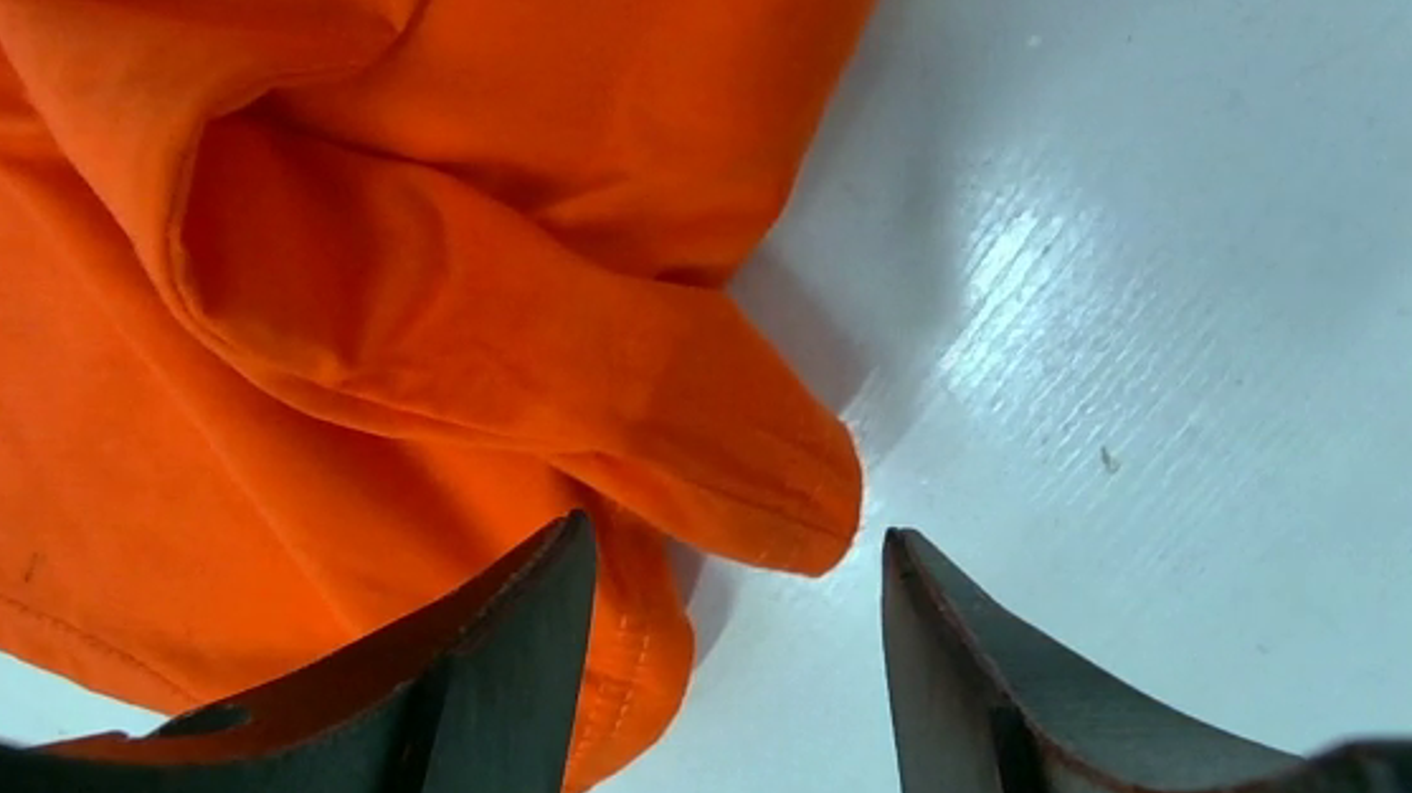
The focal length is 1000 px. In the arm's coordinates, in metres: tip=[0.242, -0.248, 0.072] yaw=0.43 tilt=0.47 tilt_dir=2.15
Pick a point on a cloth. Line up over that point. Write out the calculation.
Cloth: at (386, 127)
Spot straight below the gripper: (755, 460)
Error right in the picture ≈ -0.070 m
Error up in the picture ≈ 0.053 m
Picture right, in the arm's axes = (cos(yaw), sin(yaw)) = (cos(0.43), sin(0.43)) = (0.909, 0.417)
Picture up, in the arm's axes = (-sin(yaw), cos(yaw)) = (-0.417, 0.909)
Move = error right × picture right + error up × picture up = -0.070 × (0.909, 0.417) + 0.053 × (-0.417, 0.909) = (-0.086, 0.019) m
Target = tip + move = (0.242, -0.248) + (-0.086, 0.019) = (0.156, -0.229) m
Distance to move = √((-0.086)² + 0.019²) = 0.088 m
Lined up already (within 0.02 m)? 0.088 ≥ 0.02, so no
